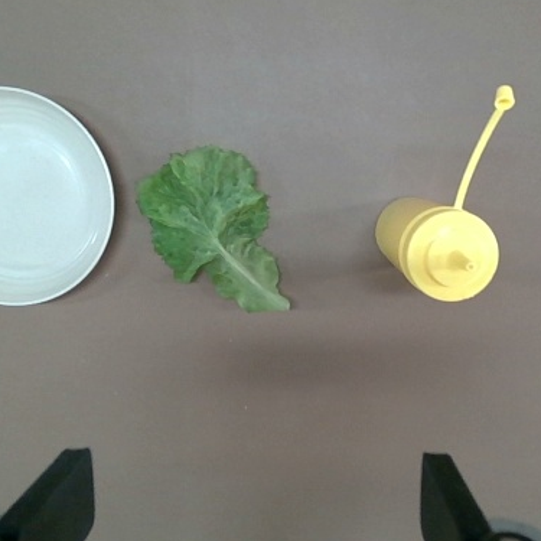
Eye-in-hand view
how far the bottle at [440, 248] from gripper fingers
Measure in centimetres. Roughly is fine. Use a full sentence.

Measured at the fingertips, my distance to the bottle at [440, 248] is 23 cm.

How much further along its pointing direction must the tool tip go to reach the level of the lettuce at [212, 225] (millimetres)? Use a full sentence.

The approach depth from the fingertips to the lettuce at [212, 225] is about 358 mm.

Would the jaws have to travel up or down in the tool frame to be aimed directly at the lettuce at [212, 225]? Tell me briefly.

It's up in the gripper's frame.

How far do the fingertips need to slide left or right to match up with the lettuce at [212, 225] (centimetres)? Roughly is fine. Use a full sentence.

The left-right offset of the lettuce at [212, 225] with respect to the end effector is 7 cm left.

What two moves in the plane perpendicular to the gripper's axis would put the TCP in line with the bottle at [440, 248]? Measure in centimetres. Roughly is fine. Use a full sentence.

It's 10 cm right and 5 cm up in the gripper's frame.

